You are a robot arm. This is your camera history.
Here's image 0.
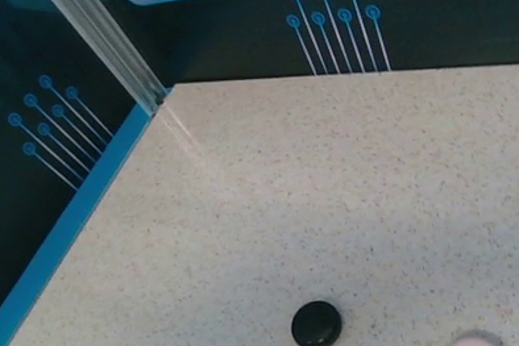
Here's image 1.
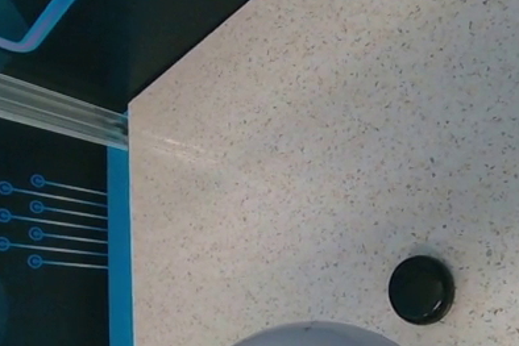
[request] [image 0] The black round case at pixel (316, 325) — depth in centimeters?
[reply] Close to 47.9 centimetres.
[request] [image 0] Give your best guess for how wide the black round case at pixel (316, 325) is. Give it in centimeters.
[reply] Approximately 4.9 centimetres.
